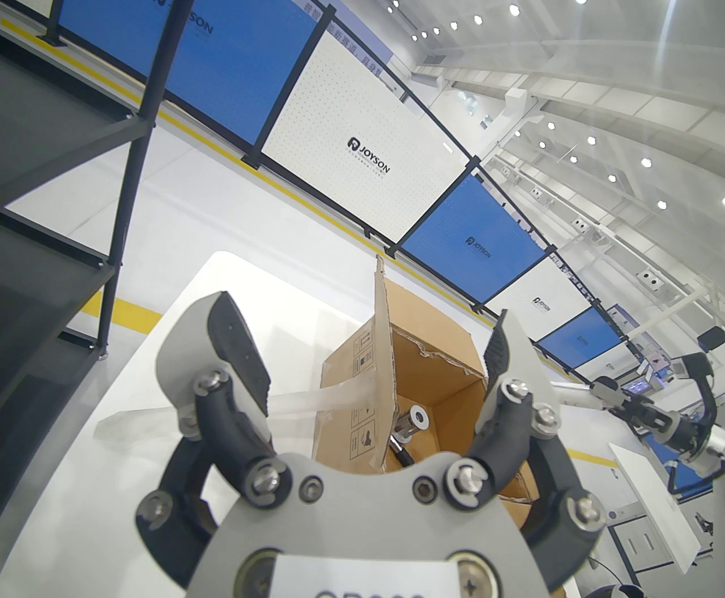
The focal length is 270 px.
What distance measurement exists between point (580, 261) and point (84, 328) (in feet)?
22.828

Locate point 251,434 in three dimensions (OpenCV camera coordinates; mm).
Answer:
(-32, 37, 73)

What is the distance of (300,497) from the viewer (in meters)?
0.059

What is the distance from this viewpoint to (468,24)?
16.347ft

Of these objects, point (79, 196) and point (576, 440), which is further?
point (576, 440)

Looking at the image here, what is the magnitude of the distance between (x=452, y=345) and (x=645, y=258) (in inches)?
263.89

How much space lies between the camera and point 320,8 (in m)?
1.546

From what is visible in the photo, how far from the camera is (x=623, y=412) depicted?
402 millimetres

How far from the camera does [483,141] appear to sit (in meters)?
5.470

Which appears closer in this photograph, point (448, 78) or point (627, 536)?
point (627, 536)

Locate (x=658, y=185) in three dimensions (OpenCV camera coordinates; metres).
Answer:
(5.273, -2.078, 4.443)

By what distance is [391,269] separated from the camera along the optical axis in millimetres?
2523

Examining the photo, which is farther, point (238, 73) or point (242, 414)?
point (238, 73)

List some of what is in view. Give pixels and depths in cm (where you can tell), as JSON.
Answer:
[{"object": "dark steel rack", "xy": [46, 97]}, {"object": "high roof", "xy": [624, 85], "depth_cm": 388.7}]

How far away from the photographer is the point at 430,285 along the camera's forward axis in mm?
2864

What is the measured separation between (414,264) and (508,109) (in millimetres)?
4764

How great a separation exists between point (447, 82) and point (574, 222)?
398.9 centimetres

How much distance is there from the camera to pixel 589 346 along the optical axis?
360.8 cm
